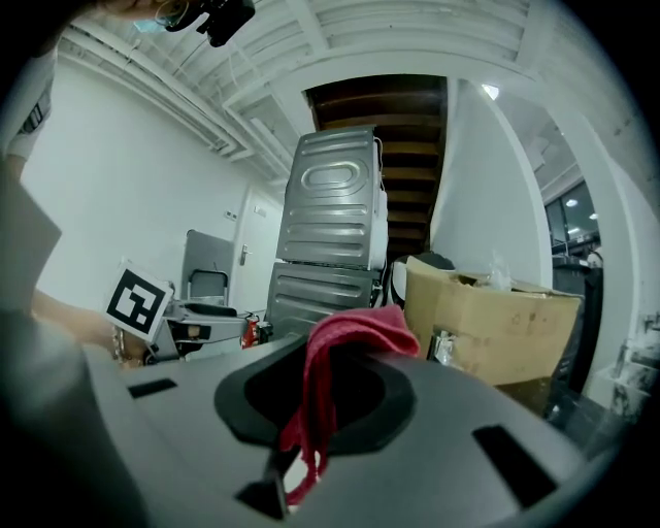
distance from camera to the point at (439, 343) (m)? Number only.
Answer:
0.26
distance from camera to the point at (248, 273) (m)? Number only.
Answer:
2.41
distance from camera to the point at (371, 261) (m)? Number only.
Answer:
0.65
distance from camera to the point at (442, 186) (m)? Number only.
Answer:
1.35
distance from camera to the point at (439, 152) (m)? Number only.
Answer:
1.10
